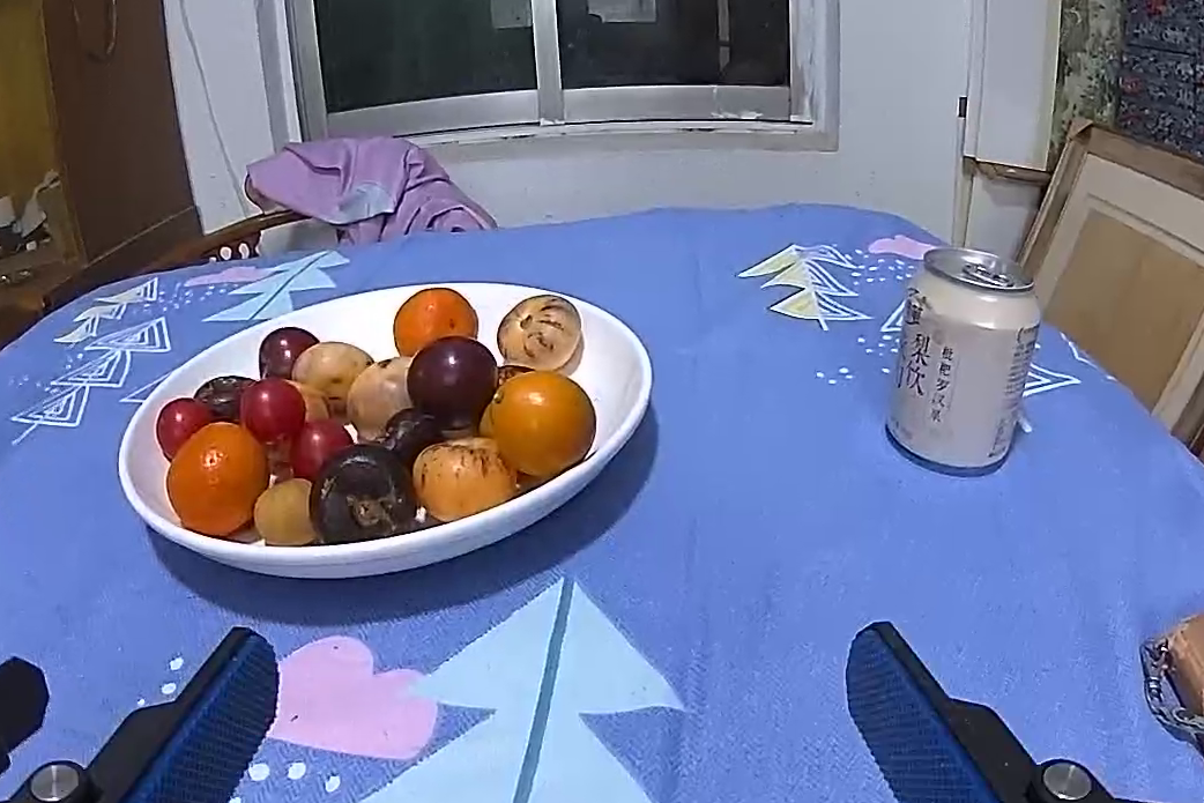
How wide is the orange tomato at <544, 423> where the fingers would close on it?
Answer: 1.5in
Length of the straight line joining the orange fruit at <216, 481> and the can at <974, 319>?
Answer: 12.3in
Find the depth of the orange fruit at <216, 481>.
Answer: 9.9in
